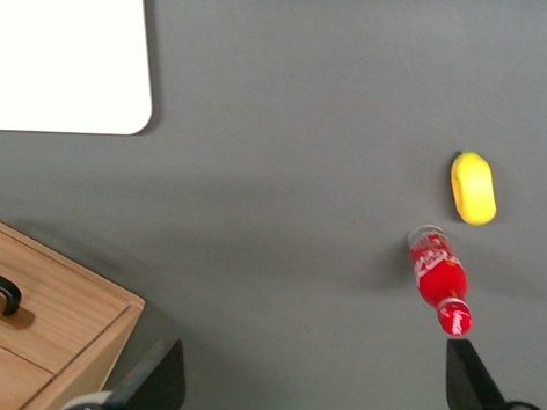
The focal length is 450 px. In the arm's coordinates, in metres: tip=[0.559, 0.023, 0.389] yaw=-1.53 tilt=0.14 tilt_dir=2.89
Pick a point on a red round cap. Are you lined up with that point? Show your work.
Red round cap: pixel (454, 316)
Where the gripper would land: (343, 155)
Offset right in the picture ≈ 0.099 m
Offset up in the picture ≈ -0.113 m
Picture right, in the arm's axes = (cos(yaw), sin(yaw)) = (cos(-1.53), sin(-1.53)) = (0.041, -0.999)
Picture up, in the arm's axes = (-sin(yaw), cos(yaw)) = (0.999, 0.041)
Move = offset right * picture right + offset up * picture up = 0.099 * (0.041, -0.999) + (-0.113) * (0.999, 0.041) = (-0.109, -0.104) m
Target = tip + move = (0.559, 0.023) + (-0.109, -0.104) = (0.450, -0.081) m
Length of the move = sqrt((-0.109)^2 + (-0.104)^2) = 0.151 m
Lined up (within 0.02 m)? 0.151 >= 0.02, so no
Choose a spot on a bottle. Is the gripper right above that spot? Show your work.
Bottle: pixel (439, 272)
Where the gripper would land: (343, 155)
Offset right in the picture ≈ 0.097 m
Offset up in the picture ≈ -0.100 m
Picture right, in the arm's axes = (cos(yaw), sin(yaw)) = (cos(-1.53), sin(-1.53)) = (0.041, -0.999)
Picture up, in the arm's axes = (-sin(yaw), cos(yaw)) = (0.999, 0.041)
Move = offset right * picture right + offset up * picture up = 0.097 * (0.041, -0.999) + (-0.100) * (0.999, 0.041) = (-0.096, -0.101) m
Target = tip + move = (0.559, 0.023) + (-0.096, -0.101) = (0.463, -0.078) m
Length of the move = sqrt((-0.096)^2 + (-0.101)^2) = 0.139 m
Lined up (within 0.02 m)? 0.139 >= 0.02, so no
